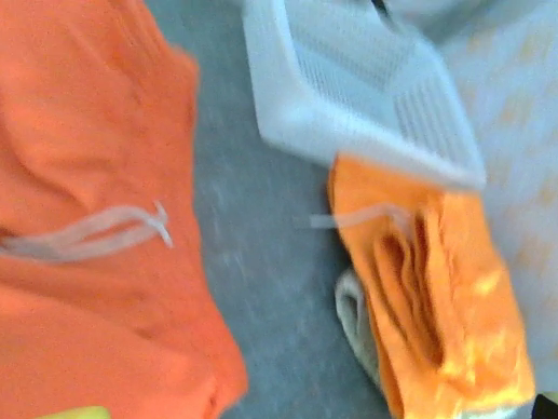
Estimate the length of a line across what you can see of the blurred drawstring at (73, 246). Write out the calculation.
True size ≈ 2.4 cm
Edge pixels: (70, 224), (76, 262)
Size in the image = √((76 − 70)² + (262 − 224)²) = 38 px
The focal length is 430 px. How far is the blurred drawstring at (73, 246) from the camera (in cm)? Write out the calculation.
Depth = focal length × true size ÷ size in the image = 430 × 2.4 ÷ 38 = 27.2 cm
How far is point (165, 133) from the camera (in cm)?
34.5
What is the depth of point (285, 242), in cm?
42.5
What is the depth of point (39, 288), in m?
0.240
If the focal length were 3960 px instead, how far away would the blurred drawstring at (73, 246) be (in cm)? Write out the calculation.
Depth = focal length × true size ÷ size in the image = 3960 × 2.4 ÷ 38 = 250.1 cm
